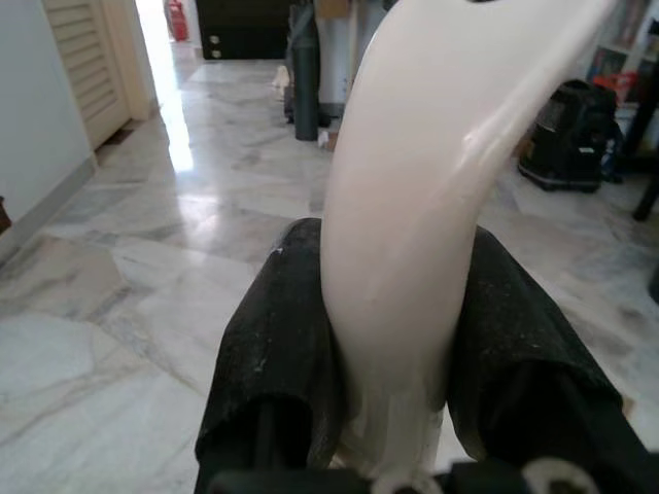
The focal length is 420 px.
The depth of pixel [78, 311] is 114.5 cm.
The z-distance from the camera to pixel [427, 376] is 6.5 cm.
The depth of pixel [117, 358] is 101.7 cm.
Along the camera's viewing axis, pixel [399, 360] is 6.2 cm out.
